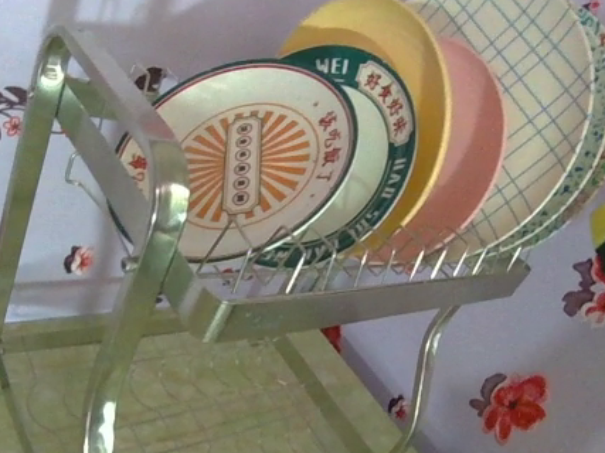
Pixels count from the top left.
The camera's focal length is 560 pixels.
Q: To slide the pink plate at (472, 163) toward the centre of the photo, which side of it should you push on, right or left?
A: right
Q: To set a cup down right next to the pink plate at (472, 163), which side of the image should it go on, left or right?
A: right
